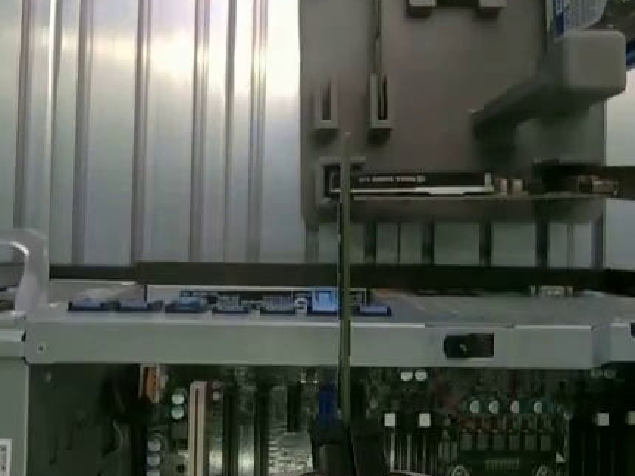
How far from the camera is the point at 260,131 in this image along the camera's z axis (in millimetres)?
393

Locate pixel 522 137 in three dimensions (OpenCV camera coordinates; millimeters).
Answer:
(140, -69, 393)

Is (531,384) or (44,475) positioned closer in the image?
(44,475)

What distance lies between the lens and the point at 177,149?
0.392 meters

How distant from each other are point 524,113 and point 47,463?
300mm

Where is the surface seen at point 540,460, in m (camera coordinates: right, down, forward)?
(0.146, 0.146, 0.381)

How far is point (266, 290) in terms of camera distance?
0.380m

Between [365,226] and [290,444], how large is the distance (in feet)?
0.496

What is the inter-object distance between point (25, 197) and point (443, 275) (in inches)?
11.24

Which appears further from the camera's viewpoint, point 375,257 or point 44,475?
point 375,257

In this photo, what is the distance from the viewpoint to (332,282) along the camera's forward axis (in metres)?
0.384

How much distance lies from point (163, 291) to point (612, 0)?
1.021 feet

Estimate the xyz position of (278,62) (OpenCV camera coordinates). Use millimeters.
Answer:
(-27, -121, 394)

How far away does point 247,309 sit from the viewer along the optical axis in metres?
0.262

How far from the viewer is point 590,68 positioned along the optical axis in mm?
255

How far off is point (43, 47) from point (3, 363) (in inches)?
9.86

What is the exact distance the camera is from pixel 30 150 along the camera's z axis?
1.277 feet

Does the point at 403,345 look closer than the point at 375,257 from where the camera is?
Yes

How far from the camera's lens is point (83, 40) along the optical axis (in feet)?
1.281

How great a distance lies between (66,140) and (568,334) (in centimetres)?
33.1

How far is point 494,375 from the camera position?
38.2cm
